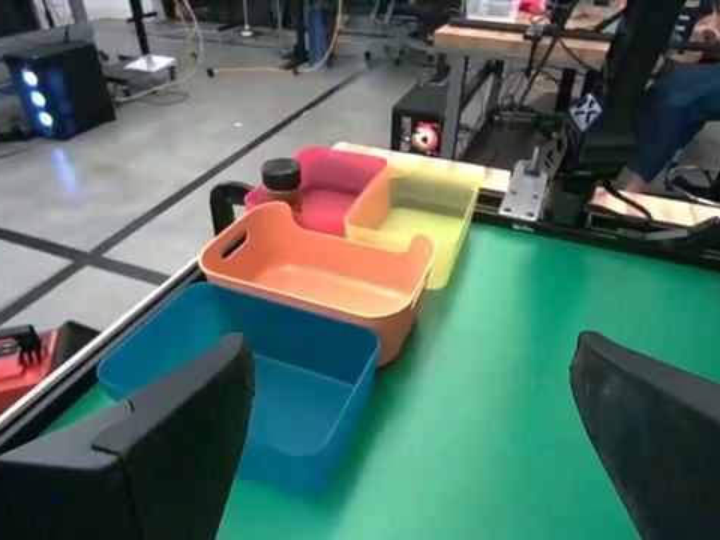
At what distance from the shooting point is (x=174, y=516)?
0.232 feet

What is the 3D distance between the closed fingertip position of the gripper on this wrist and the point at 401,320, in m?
0.30

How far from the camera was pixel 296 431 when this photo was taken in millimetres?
391

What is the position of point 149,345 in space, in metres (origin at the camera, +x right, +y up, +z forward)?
(-0.171, -0.062, 0.395)

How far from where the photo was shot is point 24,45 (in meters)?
2.95

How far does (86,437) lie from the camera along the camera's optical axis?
62 mm

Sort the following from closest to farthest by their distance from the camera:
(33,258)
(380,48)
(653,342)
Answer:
(653,342) → (33,258) → (380,48)

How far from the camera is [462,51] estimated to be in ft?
5.71

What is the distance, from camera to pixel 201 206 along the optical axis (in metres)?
2.39

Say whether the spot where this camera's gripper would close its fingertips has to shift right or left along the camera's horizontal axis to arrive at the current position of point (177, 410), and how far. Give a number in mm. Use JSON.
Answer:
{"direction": "left", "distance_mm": 38}

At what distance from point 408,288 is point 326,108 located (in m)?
3.26

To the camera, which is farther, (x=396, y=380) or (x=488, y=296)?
(x=488, y=296)

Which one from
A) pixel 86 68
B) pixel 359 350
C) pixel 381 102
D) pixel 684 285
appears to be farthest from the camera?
pixel 381 102

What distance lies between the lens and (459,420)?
402 millimetres

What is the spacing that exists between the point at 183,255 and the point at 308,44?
10.199 ft

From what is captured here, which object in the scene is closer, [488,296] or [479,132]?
[488,296]

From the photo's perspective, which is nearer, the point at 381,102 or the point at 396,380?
the point at 396,380

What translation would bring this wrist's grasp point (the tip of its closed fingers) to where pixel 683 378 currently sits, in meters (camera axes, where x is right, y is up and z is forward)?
(0.042, 0.002, -0.030)

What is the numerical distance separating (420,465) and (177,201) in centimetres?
231.7

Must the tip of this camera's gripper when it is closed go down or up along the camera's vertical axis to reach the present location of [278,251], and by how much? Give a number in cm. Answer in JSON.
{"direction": "up", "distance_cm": 4.1}

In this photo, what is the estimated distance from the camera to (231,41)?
504.1cm

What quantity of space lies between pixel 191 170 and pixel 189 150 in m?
0.28

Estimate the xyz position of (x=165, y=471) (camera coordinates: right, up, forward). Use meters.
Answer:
(-0.027, -0.028, 0.068)

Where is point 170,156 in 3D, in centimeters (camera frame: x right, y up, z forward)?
(-111.2, 66.3, 286.0)

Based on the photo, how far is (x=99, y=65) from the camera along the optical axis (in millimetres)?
3131

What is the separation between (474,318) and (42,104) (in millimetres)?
3302

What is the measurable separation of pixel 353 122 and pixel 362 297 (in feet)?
9.89
